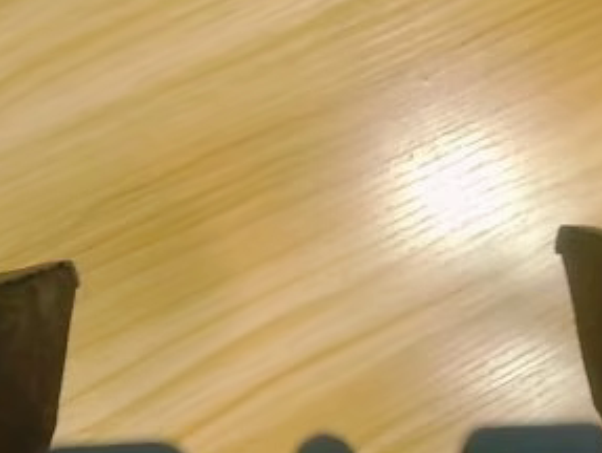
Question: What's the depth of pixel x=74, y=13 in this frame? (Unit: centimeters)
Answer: 22.2 centimeters

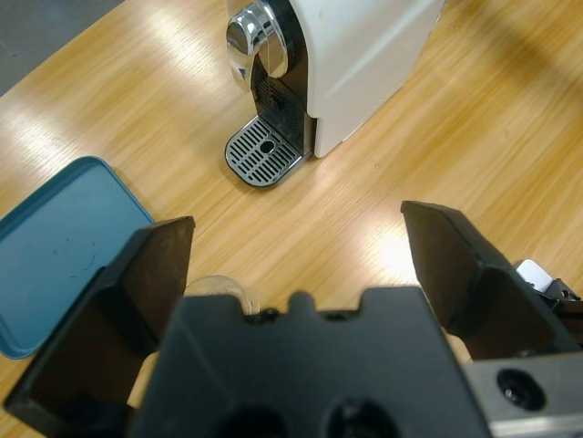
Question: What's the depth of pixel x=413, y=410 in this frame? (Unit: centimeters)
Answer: 3.9 centimeters

